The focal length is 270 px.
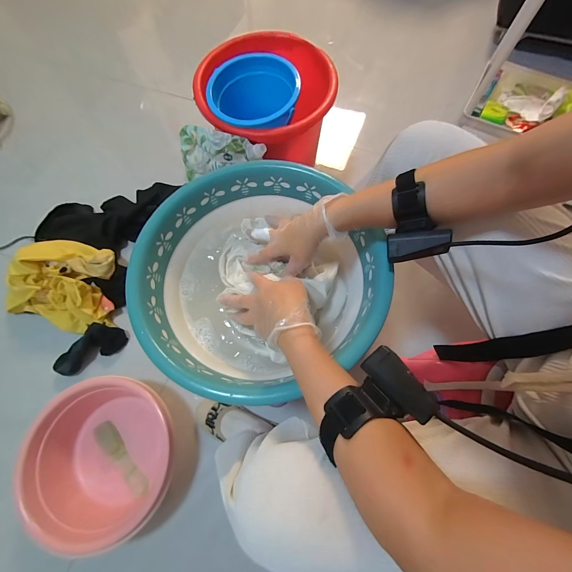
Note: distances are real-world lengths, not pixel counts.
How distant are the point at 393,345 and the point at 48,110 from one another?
5.167 feet

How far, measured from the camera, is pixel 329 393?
24.2cm

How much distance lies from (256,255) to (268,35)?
2.047ft

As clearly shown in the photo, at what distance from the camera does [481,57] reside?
1084 mm

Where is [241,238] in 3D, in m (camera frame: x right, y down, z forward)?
(-0.085, -0.088, 0.522)

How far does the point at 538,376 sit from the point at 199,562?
1070 millimetres

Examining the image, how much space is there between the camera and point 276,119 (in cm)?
59.6

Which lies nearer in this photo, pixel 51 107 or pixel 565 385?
pixel 565 385

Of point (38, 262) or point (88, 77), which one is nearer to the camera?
point (38, 262)

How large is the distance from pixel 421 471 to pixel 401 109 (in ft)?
4.449

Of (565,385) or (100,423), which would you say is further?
(100,423)

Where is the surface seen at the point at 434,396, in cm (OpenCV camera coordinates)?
(27.3, 20.5, 49.0)

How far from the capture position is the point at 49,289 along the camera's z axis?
693mm

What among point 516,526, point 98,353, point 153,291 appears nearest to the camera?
point 516,526

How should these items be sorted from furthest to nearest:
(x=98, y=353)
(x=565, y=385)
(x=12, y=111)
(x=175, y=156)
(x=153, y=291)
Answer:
1. (x=175, y=156)
2. (x=12, y=111)
3. (x=98, y=353)
4. (x=153, y=291)
5. (x=565, y=385)

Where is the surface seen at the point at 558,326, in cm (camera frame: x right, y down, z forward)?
(34.3, 5.3, 34.2)

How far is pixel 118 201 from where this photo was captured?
87.7cm

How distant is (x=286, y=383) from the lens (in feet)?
1.105

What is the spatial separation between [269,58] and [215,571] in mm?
1431

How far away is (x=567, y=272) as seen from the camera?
1.076ft

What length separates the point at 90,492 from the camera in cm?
58.8

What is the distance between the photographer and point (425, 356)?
0.603 meters

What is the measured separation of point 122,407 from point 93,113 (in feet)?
4.005
